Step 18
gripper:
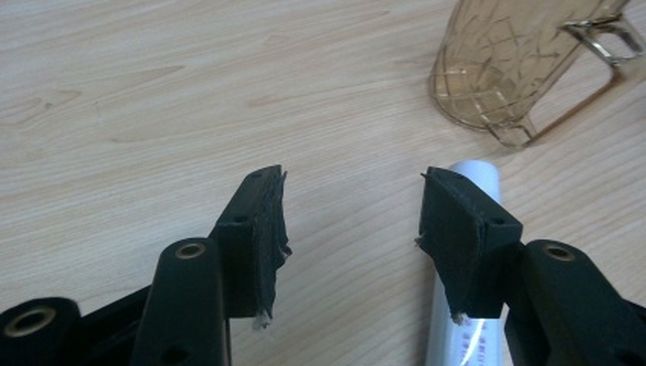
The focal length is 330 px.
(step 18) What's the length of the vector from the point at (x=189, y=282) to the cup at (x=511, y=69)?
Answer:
7.6 inches
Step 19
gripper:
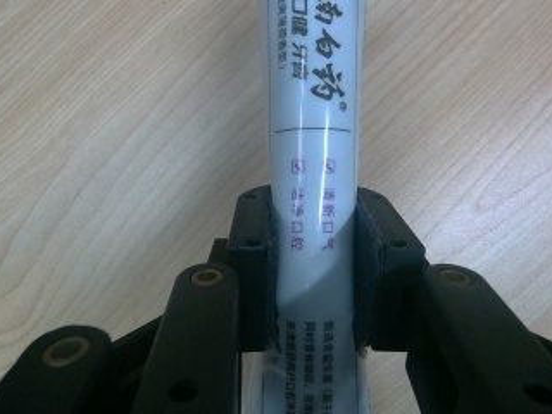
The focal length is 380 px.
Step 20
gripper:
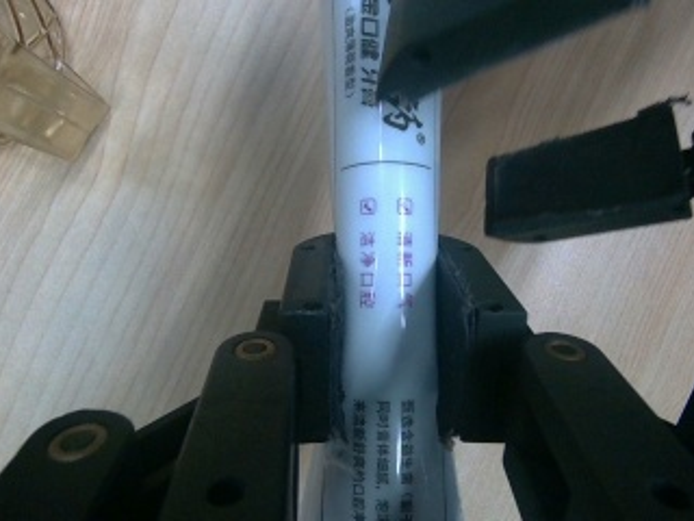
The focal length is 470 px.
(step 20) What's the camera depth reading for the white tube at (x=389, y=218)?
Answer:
2.9 inches
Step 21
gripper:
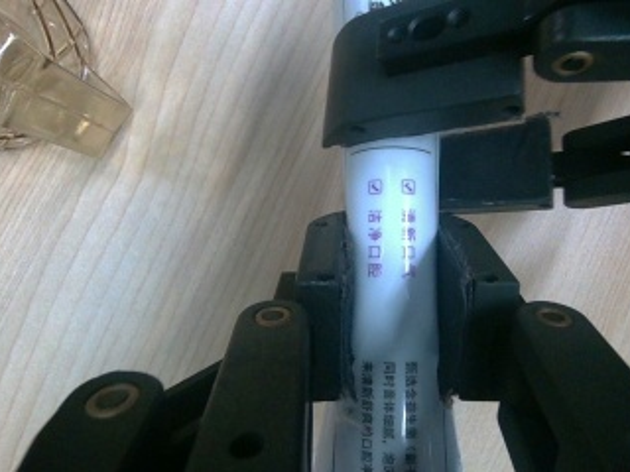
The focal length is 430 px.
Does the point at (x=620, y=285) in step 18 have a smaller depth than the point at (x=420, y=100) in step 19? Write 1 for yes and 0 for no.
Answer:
0
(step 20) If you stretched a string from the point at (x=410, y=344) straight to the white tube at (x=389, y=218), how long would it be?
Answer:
0.8 inches
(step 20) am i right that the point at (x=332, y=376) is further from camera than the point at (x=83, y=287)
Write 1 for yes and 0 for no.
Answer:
0
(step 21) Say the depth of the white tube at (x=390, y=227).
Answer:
2.9 inches
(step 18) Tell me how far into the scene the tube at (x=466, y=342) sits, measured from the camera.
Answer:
5.5 inches
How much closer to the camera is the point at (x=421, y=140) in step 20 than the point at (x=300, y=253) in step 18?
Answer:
4.2 inches
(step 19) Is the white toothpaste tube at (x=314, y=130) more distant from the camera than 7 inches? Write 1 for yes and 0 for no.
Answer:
0
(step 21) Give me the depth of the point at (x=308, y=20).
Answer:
7.0 inches
